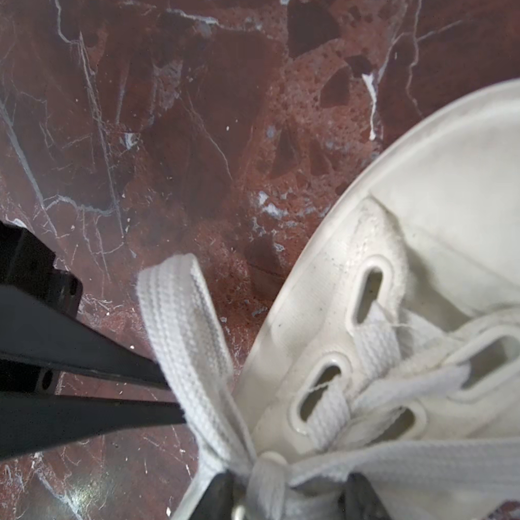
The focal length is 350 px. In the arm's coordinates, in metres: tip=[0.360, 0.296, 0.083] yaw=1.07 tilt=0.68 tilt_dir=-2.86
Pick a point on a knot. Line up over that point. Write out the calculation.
Knot: pixel (266, 468)
Where the gripper would land: (280, 489)
Gap right in the picture ≈ -0.003 m
Gap up in the picture ≈ 0.006 m
Picture right, in the arm's axes = (cos(yaw), sin(yaw)) = (cos(1.07), sin(1.07)) = (0.480, 0.877)
Picture up, in the arm's axes = (-sin(yaw), cos(yaw)) = (-0.877, 0.480)
Move = gap right × picture right + gap up × picture up = -0.003 × (0.480, 0.877) + 0.006 × (-0.877, 0.480) = (-0.007, 0.000) m
Goal = tip + move = (0.360, 0.296) + (-0.007, 0.000) = (0.353, 0.296) m
Length of the move = √((-0.007)² + 0.000²) = 0.007 m
Lined up to begin with (within 0.02 m)? 0.007 < 0.02, so yes
